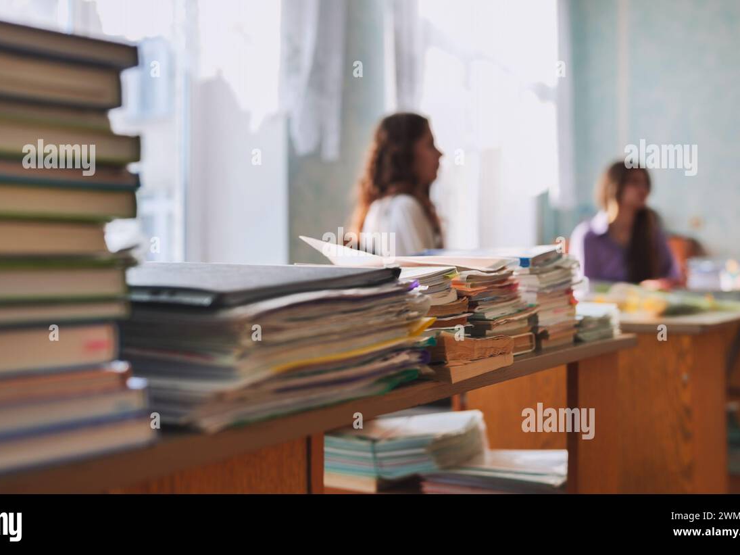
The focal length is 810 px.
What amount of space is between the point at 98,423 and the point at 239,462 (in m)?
0.19

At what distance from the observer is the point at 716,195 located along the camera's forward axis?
17.3 ft

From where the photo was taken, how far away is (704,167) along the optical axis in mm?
5304

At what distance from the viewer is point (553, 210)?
561cm

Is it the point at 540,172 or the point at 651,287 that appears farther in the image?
the point at 540,172

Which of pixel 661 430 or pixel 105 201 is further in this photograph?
pixel 661 430

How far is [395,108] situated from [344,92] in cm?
29

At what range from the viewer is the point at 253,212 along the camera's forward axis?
10.8ft

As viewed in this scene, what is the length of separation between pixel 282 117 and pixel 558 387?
1.74 meters

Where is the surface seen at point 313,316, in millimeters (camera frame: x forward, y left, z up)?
(697, 48, -34)

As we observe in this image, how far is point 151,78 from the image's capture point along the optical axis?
3.06 meters

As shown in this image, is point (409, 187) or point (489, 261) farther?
point (409, 187)

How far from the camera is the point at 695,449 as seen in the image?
2.27m

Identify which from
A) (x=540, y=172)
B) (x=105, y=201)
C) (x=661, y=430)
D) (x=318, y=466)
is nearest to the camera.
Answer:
(x=105, y=201)

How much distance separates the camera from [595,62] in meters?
5.76

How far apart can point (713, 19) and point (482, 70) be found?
1.91 meters

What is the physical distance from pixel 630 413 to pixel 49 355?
6.76ft

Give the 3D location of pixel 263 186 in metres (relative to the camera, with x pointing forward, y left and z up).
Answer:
(3.27, 0.43, 0.37)

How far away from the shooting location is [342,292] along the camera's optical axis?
72cm

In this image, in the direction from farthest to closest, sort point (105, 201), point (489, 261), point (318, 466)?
point (489, 261)
point (318, 466)
point (105, 201)

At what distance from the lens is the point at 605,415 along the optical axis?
136cm

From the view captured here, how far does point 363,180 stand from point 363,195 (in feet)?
0.18

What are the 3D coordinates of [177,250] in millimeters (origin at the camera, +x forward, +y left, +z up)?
(3170, 756, 106)
